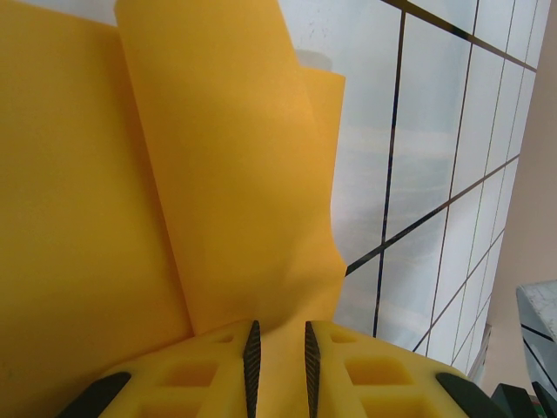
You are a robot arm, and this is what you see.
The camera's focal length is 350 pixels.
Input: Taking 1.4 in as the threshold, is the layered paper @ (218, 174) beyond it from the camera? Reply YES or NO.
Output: YES
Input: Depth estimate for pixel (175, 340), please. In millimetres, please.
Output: about 79 mm
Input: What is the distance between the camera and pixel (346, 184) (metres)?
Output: about 0.124 m
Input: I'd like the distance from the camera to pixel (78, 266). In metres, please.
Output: about 0.060 m
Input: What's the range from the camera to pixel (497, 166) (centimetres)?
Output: about 33.9 cm
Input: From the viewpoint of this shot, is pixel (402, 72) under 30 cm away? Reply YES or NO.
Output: YES
